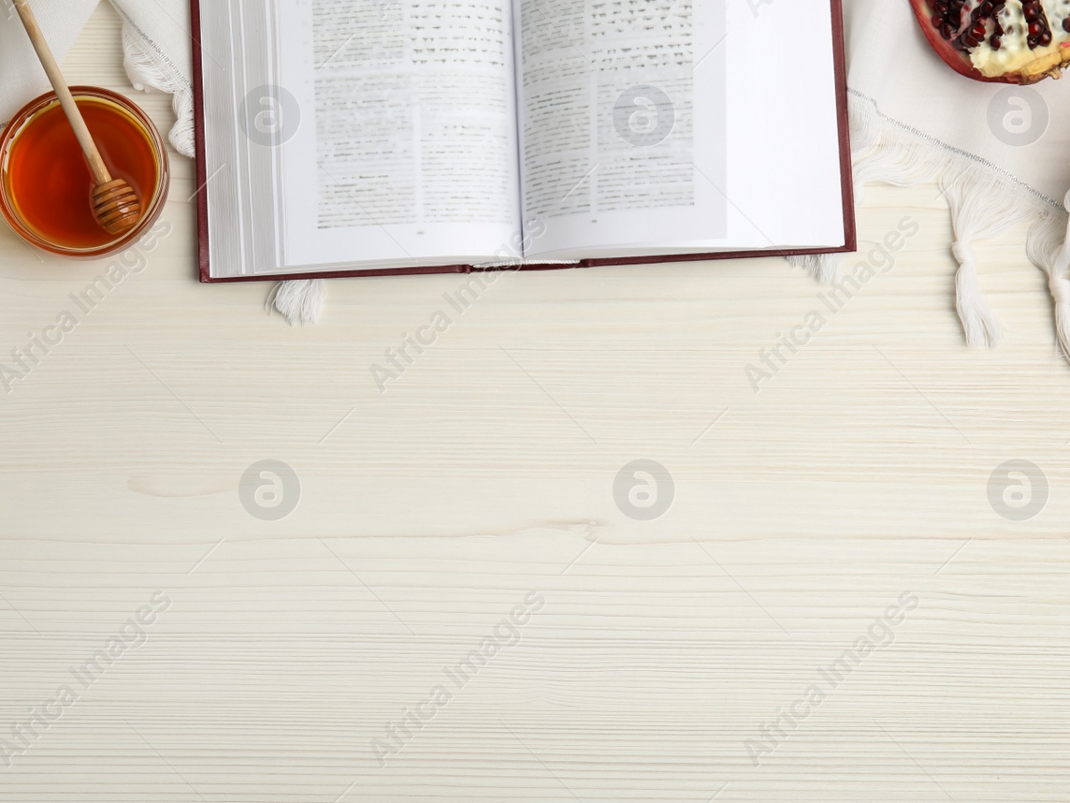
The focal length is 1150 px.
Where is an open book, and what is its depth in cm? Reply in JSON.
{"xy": [521, 66], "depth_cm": 54.6}
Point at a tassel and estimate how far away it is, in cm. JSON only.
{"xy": [971, 224], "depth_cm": 55.3}
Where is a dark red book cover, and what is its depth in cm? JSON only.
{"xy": [465, 269], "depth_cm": 55.9}
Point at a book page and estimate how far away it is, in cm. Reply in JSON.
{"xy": [621, 51], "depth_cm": 52.6}
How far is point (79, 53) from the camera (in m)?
0.573
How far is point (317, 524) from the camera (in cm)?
55.5
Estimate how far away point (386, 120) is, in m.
0.538
